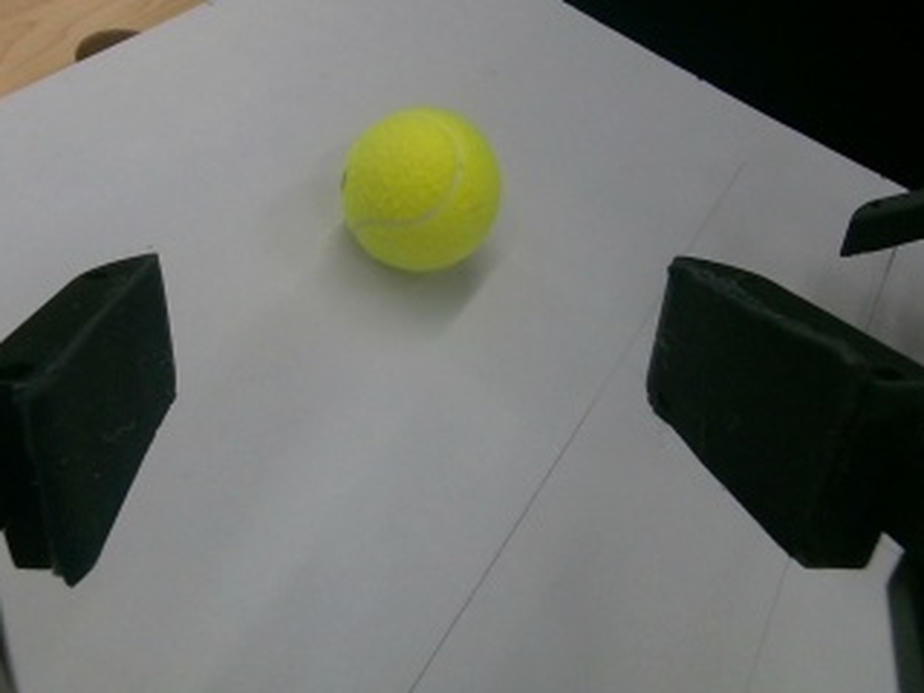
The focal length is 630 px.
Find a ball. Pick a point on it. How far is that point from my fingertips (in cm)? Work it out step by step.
Where the fingertips would meet: pixel (399, 319), depth ≈ 10.8 cm
Ball: pixel (423, 192), depth ≈ 23.4 cm
Ahead = object depth - fingertip depth = 23.4 - 10.8 = 12.6 cm
Right of the fingertips ≈ 1.4 cm
Down from the fingertips ≈ -5.3 cm
Total distance = sqrt(ahead^2 + right^2 + down^2) = sqrt(12.6^2 + 1.4^2 + (-5.3)^2) = 13.7 cm
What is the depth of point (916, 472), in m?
0.069
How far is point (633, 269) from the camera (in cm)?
31.1
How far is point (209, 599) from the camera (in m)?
0.197
